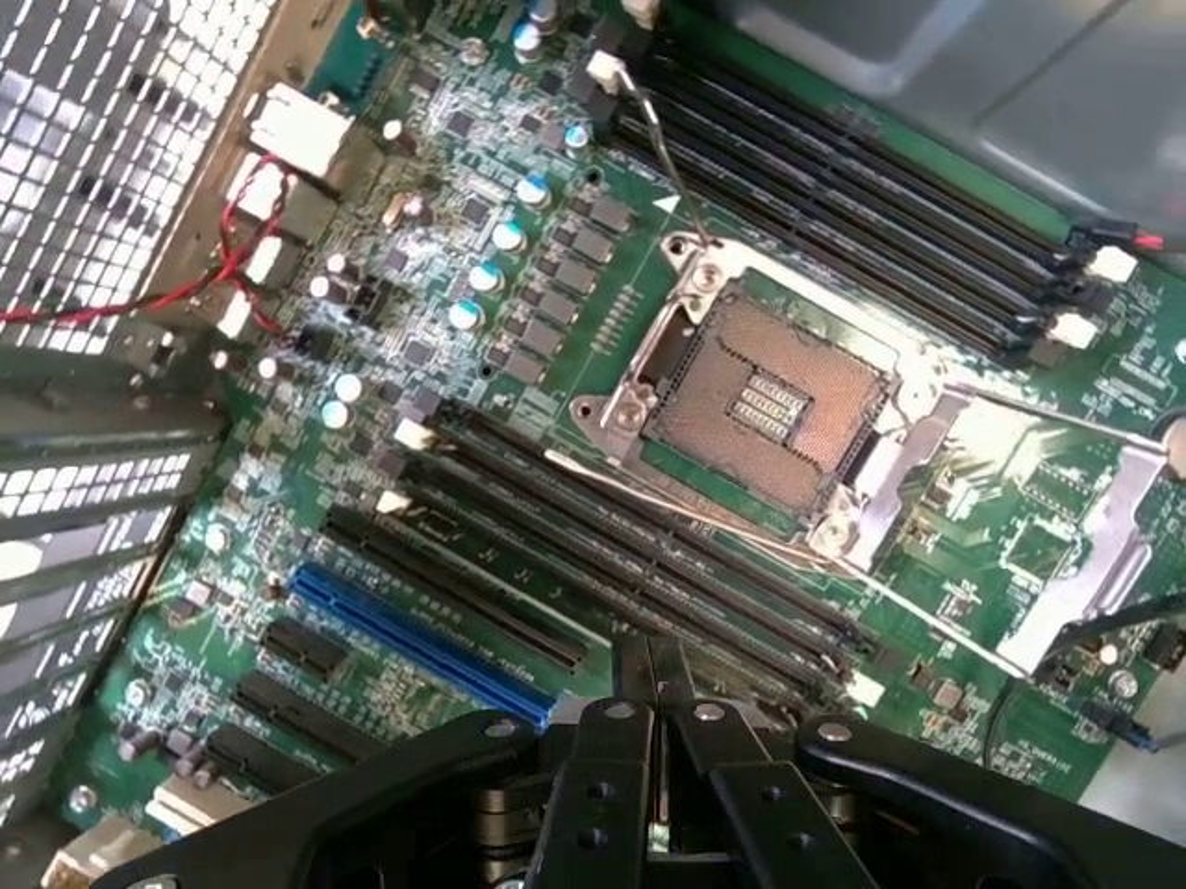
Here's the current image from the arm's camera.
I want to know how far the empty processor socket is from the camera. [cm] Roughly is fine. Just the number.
22
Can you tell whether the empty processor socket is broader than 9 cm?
No.
